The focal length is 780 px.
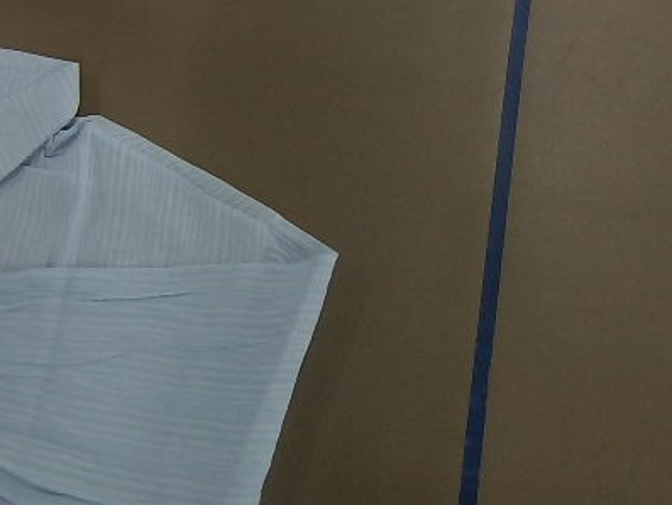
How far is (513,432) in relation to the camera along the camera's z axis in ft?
1.474

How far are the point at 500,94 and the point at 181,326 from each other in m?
0.248

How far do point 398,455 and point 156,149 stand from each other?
24.5 cm

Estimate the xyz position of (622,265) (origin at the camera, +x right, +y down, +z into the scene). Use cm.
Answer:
(17.0, 0.7, 46.6)

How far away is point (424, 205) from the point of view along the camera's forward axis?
48.7 cm

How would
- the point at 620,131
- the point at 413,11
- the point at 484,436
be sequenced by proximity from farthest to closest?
1. the point at 413,11
2. the point at 620,131
3. the point at 484,436

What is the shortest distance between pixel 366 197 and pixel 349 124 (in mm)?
51

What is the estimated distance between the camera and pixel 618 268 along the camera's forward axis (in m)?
0.465

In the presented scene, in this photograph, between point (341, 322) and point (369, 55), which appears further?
point (369, 55)

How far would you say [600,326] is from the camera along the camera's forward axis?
459mm

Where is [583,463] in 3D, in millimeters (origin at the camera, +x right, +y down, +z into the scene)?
(137, 117, 442)

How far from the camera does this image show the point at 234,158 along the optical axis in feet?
1.662

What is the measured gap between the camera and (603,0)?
0.506 meters

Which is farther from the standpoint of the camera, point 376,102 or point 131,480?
point 376,102

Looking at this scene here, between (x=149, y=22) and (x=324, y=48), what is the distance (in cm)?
12.4

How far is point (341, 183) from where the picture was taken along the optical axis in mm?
495

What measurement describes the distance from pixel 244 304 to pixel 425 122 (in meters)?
0.162

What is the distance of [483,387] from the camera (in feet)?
1.500

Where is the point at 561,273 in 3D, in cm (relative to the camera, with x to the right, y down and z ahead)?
(13.5, 1.3, 46.8)

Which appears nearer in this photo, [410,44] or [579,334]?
[579,334]

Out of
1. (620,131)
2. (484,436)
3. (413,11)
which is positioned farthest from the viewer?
(413,11)

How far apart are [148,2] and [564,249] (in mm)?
327

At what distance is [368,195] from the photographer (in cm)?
49.2
